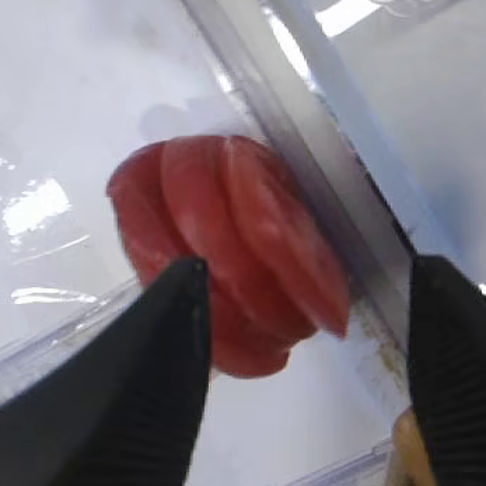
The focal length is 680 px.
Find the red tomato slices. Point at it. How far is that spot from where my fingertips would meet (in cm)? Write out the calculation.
Where the fingertips would meet: pixel (311, 307), depth ~ 12.1 cm
Red tomato slices: pixel (227, 243), depth ~ 20.7 cm
Forward = object depth - fingertip depth = 20.7 - 12.1 = 8.6 cm
Right of the fingertips ~ -2.5 cm
Down from the fingertips ~ 0.0 cm
Straight-line distance = sqrt(forward**2 + right**2 + down**2) = sqrt(8.6**2 + (-2.5)**2 + 0.0**2) = 9.0 cm
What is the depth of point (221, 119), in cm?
25.7
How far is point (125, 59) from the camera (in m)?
0.262
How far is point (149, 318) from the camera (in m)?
0.093
